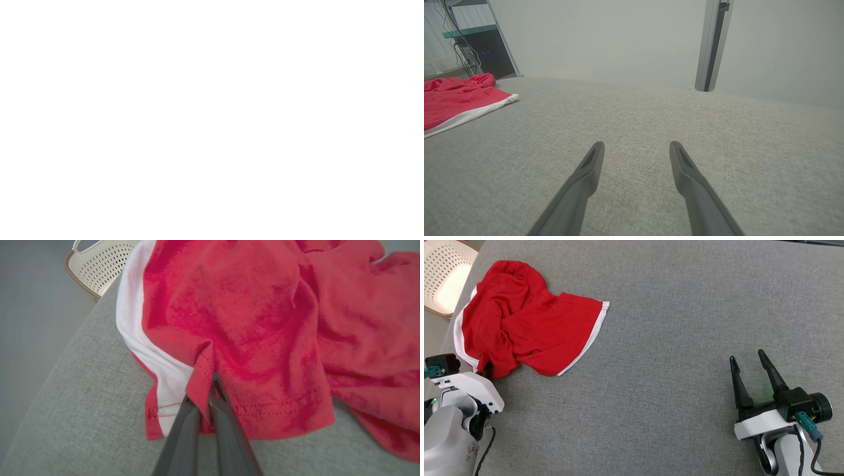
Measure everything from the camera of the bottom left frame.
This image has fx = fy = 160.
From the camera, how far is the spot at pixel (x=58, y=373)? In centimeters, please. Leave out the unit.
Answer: 11.8
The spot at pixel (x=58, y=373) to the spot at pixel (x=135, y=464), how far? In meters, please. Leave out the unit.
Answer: 0.090
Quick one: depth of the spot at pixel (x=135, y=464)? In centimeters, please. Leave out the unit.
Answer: 9.9
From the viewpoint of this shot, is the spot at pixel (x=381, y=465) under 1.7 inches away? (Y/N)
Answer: N
